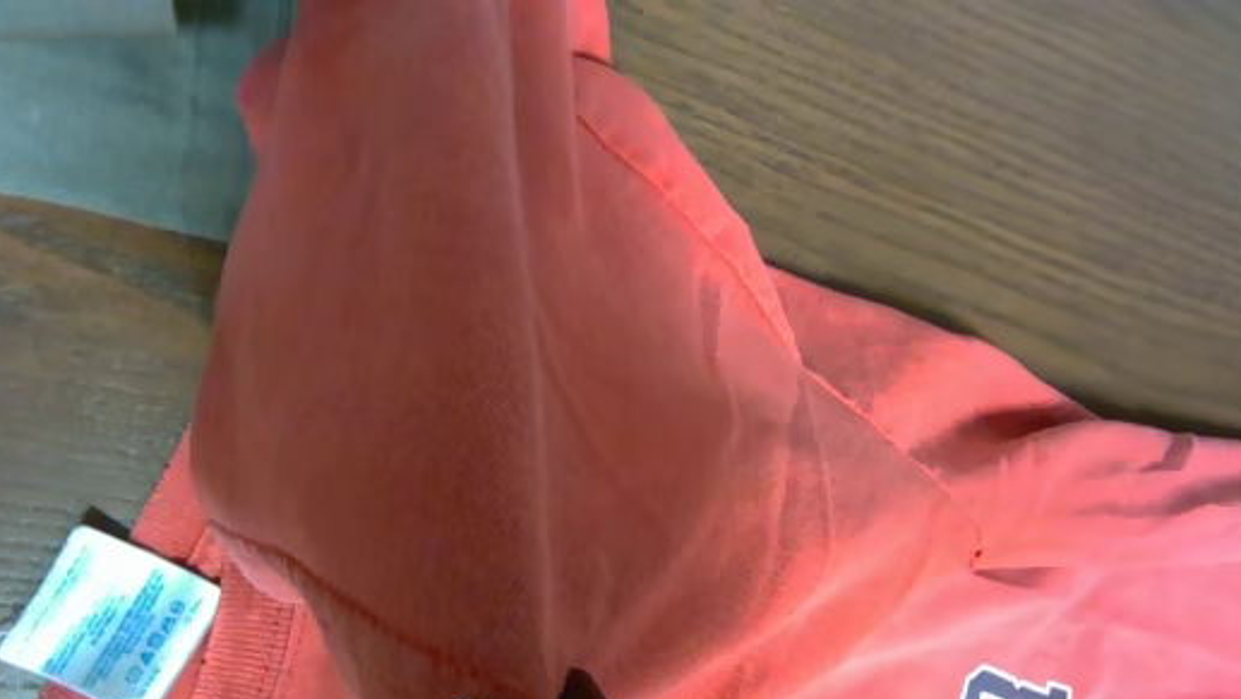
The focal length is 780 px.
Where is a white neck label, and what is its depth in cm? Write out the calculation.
Location: (109, 628)
Endpoints: (44, 580), (180, 671)
Span in pixels = sqrt((180 - 44)^2 + (671 - 580)^2) = 164 px
True span ≈ 3.6 cm
Distance from the camera = focal length * true span / span in pixels = 780 * 3.6 / 164 = 17.1 cm
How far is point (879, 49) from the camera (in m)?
0.248
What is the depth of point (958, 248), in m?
0.260
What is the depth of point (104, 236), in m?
0.176
